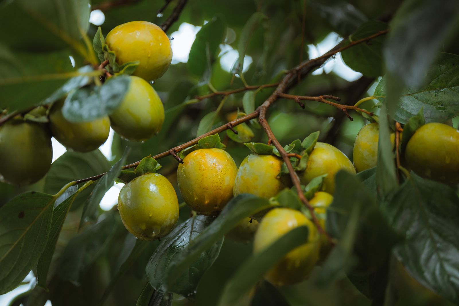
1. i wonder if the yellow-green fruit near column 296, row 256 is wider than 8.7 centimeters
True or false?
false
2. Planning a pinch grasp on the broad leaf near column 175, row 251: how wide is it in cm? No need to be exact.
4 centimeters
3. depth check: the brown branch near column 326, row 102 vs the yellow-green fruit near column 296, row 256, which is farther
the brown branch
